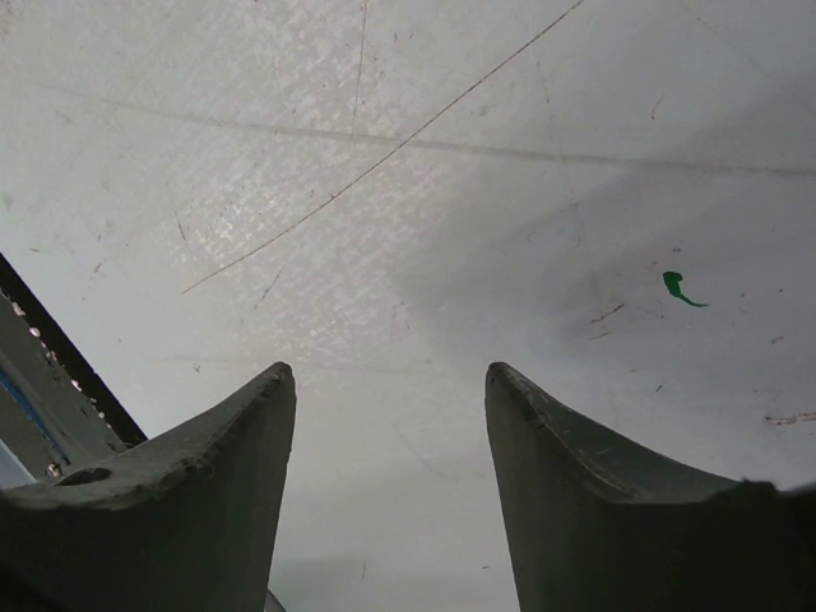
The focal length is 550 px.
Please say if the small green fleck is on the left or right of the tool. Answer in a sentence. To bring the tool in line with the small green fleck, nudge it right.
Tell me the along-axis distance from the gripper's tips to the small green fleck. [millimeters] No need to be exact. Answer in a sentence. For the fingertips to be even with the small green fleck, the arm must advance 9mm.
